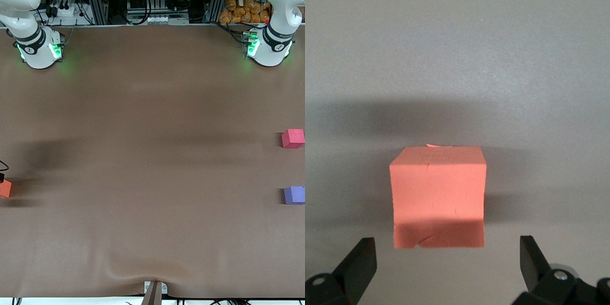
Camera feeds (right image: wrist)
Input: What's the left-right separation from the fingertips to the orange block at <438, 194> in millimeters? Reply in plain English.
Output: 6 millimetres to the left, approximately.
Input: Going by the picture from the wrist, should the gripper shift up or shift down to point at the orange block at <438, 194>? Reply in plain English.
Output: Head up to aim at the orange block at <438, 194>.
